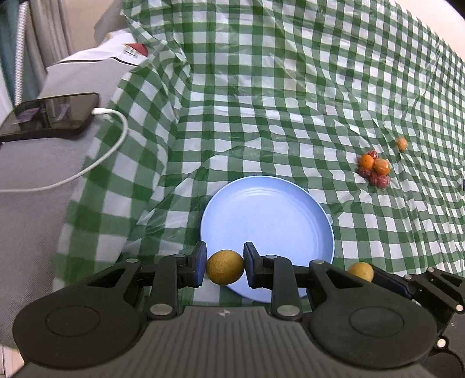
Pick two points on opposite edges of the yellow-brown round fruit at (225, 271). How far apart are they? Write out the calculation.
Physical span ≈ 2.1 cm
Edge pixels: (225, 249), (225, 285)
Span in the image = 285 − 249 = 36 px
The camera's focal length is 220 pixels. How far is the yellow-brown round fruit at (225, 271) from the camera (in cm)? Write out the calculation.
Depth = focal length × physical span ÷ span in the image = 220 × 2.1 ÷ 36 = 12.8 cm
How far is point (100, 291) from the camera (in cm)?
6.2
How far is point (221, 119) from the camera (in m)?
0.460
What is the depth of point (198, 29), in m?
0.417
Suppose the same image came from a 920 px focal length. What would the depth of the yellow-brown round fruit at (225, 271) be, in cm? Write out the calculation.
Depth = focal length × physical span ÷ span in the image = 920 × 2.1 ÷ 36 = 53.7 cm
